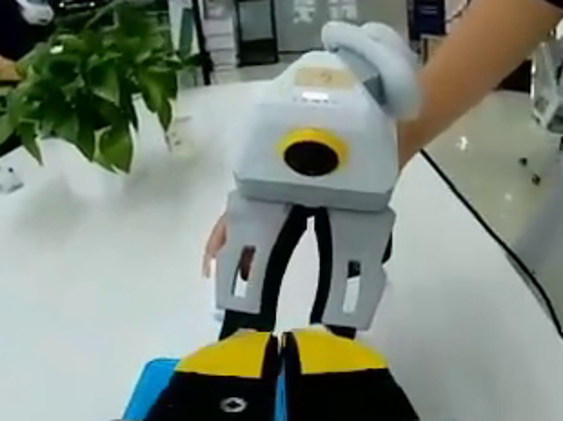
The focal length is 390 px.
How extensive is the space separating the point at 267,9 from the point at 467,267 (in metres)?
5.467

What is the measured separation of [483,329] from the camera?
314 millimetres

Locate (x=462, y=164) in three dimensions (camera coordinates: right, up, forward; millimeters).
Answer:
(1277, 296, 2468)

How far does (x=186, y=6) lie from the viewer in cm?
156.4

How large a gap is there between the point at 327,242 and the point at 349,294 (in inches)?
1.18

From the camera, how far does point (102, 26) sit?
555 millimetres

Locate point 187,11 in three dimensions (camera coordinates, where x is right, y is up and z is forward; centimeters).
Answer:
(-43.8, 91.7, 156.4)

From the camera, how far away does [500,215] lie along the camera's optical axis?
1816mm

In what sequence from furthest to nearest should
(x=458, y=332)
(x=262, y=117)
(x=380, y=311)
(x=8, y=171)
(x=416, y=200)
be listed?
1. (x=8, y=171)
2. (x=416, y=200)
3. (x=380, y=311)
4. (x=458, y=332)
5. (x=262, y=117)

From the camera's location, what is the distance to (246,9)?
4.983 meters

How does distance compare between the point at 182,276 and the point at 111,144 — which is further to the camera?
the point at 111,144

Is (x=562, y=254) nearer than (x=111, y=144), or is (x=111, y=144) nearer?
(x=562, y=254)

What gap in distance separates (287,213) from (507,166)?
266.6 centimetres

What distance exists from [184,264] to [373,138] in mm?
355

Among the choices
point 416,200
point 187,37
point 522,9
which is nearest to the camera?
point 522,9

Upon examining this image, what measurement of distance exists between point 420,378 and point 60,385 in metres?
0.313

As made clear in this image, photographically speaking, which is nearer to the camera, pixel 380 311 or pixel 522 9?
pixel 522 9

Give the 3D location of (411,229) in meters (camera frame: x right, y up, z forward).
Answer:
(0.171, -0.028, 0.485)

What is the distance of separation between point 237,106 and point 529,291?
1100 mm

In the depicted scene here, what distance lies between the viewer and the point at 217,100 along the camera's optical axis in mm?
1364

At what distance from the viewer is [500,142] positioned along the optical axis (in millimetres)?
2741

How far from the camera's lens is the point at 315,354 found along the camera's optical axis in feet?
0.327

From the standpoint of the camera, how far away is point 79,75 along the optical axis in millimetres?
507
